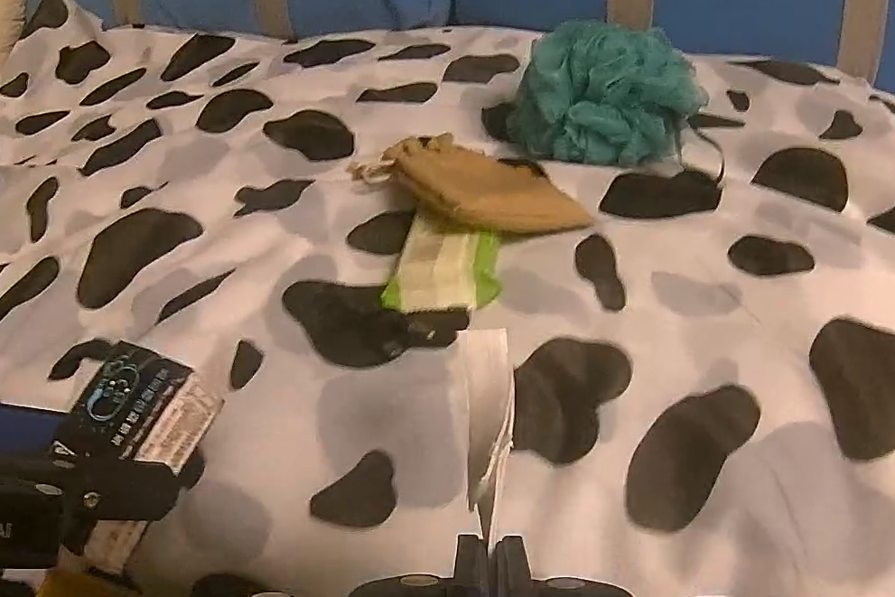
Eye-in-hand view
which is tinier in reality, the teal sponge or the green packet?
green packet

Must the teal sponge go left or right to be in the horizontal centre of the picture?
left

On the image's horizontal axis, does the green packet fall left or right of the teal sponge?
left

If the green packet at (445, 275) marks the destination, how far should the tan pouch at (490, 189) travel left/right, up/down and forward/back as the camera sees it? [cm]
2 left, 5 down and 2 back

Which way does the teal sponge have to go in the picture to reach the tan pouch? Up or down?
down

